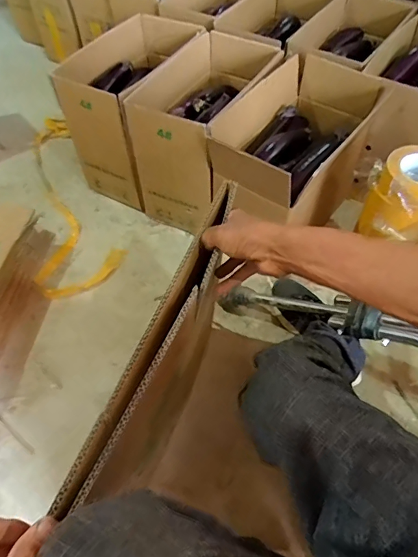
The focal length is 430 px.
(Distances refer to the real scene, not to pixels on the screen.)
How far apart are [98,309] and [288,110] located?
0.638 m

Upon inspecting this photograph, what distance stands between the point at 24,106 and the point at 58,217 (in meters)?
0.725

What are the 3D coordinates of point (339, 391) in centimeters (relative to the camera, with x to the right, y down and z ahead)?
(13.5, 11.7, 44.7)

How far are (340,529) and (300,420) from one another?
108 mm

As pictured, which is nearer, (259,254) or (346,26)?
(259,254)

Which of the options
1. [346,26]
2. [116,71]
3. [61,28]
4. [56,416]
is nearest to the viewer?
[56,416]

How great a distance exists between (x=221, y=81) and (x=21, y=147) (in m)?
0.655

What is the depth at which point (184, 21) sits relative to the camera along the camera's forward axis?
112.7cm

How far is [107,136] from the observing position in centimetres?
100.8

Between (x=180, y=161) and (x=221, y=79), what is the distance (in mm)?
371

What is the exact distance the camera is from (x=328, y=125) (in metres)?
1.076

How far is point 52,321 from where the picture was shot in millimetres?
971

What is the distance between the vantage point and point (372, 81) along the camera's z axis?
37.24 inches

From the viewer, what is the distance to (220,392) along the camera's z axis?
86.4 centimetres

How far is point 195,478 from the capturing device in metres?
0.783

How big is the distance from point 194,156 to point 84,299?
414 mm

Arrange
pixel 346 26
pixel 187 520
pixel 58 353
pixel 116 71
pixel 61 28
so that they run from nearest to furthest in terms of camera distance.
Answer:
pixel 187 520
pixel 58 353
pixel 116 71
pixel 346 26
pixel 61 28

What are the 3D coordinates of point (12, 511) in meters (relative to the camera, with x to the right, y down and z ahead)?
(-0.327, 0.388, 0.721)

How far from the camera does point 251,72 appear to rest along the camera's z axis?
3.684ft

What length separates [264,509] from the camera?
77.4cm

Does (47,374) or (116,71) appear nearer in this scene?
(47,374)

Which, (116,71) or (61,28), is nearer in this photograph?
(116,71)

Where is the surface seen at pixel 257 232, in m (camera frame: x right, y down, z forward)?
(0.052, -0.050, 0.468)
